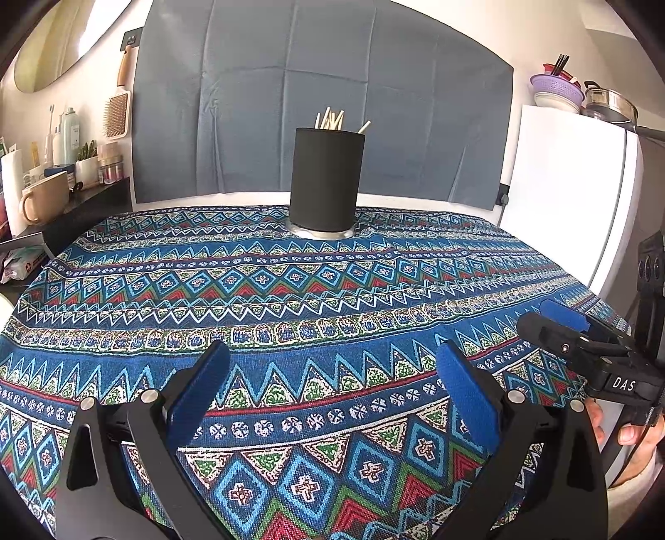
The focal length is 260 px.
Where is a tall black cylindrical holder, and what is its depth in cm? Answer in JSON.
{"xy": [326, 156], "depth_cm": 33.0}
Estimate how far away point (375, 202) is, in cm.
68.2
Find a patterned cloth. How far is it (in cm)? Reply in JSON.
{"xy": [333, 430], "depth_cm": 13.3}
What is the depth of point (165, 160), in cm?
47.4
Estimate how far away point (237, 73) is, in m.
0.42
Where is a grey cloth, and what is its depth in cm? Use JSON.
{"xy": [229, 75], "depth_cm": 41.8}
